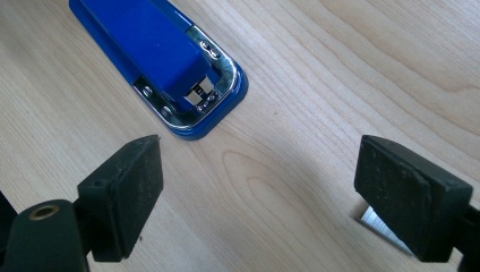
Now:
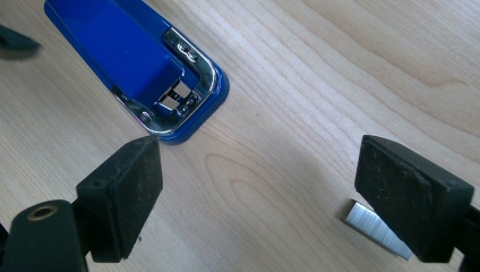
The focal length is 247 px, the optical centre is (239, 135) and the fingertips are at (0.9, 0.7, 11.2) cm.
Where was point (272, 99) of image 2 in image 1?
[290, 98]
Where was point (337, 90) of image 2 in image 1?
[355, 92]
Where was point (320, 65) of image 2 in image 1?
[339, 67]
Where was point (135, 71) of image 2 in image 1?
[166, 64]
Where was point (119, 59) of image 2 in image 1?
[151, 52]
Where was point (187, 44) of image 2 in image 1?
[210, 42]
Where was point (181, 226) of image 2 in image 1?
[196, 220]
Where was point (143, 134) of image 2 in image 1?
[160, 129]
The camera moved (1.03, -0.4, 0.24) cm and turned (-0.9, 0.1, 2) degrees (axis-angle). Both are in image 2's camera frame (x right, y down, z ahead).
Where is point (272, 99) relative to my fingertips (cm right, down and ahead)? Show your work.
Match in image 1: (290, 98)
Lens distortion: small
Corrected for the turn = (290, 98) rotated by (0.9, -0.1, -2) degrees = (288, 92)
Shift in x = 288 - 272 = 16 px
Pixels from centre = 288 - 239 = 49 px
Depth = (focal length * move right - pixels from centre * move ahead) / shift = (247 * 1.03 - 49 * 0.24) / 16 = (254.41 - 11.76) / 16 = 242.65 / 16 = 15.2 cm
Right of the camera = (x - centre x) * depth / focal length = (272 - 239) * 15.2 / 247 = 2.0 cm
Down from the camera = (y - centre y) * depth / focal length = (99 - 135) * 15.2 / 247 = -2.2 cm
From the fingertips = (right, down, depth) - fingertips = (2.0, -2.2, 15.2) - (0.9, 0.7, 11.2) = (1.1, -2.9, 4.0) cm
Is that point where the fingertips would close? no
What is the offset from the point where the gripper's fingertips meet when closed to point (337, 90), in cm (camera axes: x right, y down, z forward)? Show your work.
Match in image 1: (355, 92)
Lens distortion: small
Corrected for the turn = (355, 92) rotated by (0.9, -0.1, -2) degrees = (353, 84)
Shift in x = 353 - 337 = 16 px
Pixels from centre = 353 - 239 = 114 px
Depth = (focal length * move right - pixels from centre * move ahead) / shift = (247 * 1.03 - 114 * 0.24) / 16 = (254.41 - 27.36) / 16 = 227.05 / 16 = 14.2 cm
Right of the camera = (x - centre x) * depth / focal length = (337 - 239) * 14.2 / 247 = 5.6 cm
Down from the camera = (y - centre y) * depth / focal length = (90 - 135) * 14.2 / 247 = -2.6 cm
From the fingertips = (right, down, depth) - fingertips = (5.6, -2.6, 14.2) - (0.9, 0.7, 11.2) = (4.7, -3.3, 3.0) cm
Is that point where the fingertips would close? no
